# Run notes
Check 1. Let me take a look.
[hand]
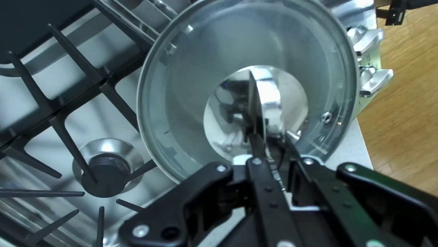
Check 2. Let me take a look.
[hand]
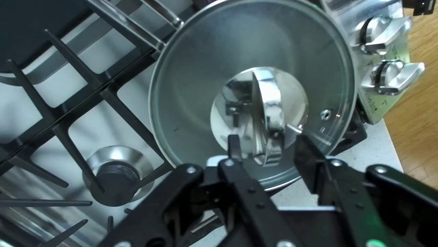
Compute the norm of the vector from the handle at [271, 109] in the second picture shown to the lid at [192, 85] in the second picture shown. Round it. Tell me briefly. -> I'd say 7 cm.
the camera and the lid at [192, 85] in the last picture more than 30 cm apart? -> nope
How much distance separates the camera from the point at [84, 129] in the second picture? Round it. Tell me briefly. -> The depth is 39 cm.
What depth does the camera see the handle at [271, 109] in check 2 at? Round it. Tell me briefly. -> Roughly 17 cm.
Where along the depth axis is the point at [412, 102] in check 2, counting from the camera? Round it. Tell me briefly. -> That's 154 cm.
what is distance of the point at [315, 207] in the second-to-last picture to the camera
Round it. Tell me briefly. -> It's roughly 10 cm from the lens.
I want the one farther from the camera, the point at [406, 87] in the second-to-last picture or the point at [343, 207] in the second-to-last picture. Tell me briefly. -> The point at [406, 87] in the second-to-last picture, I'd say.
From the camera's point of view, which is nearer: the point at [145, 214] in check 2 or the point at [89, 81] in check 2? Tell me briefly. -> Looks like the point at [145, 214] in check 2.
